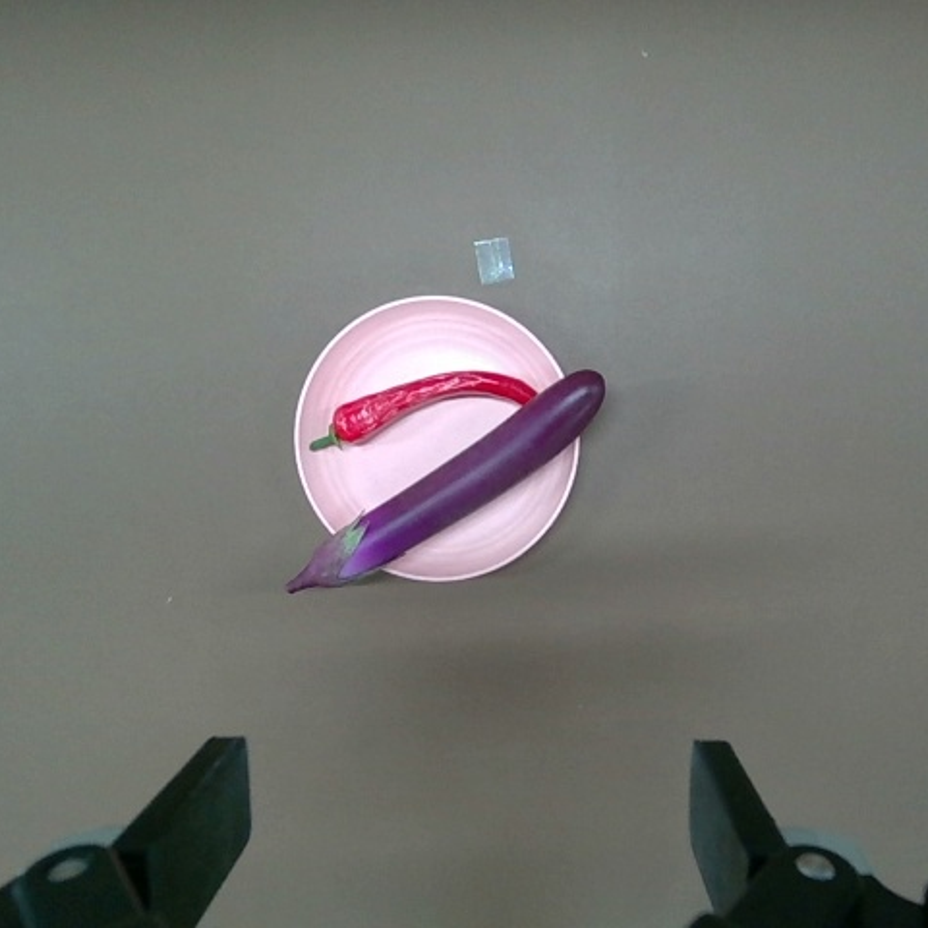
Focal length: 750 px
How far should you strafe to line up with the purple eggplant at (542, 430)? Use cm. Tell me briefly. Close to 2.4 cm right.
How far should you strafe to line up with the pink plate at (418, 337)? Use cm. Tell me briefly. Close to 6.2 cm left.
How far should you strafe to line up with the red chili pepper at (362, 416)? Use cm. Tell me briefly. Close to 10.0 cm left.
Give the up/down error between the gripper's forward axis and the red chili pepper at (362, 416), measured in the wrist camera view. Use cm. Tell me briefly. It's 6.9 cm up.
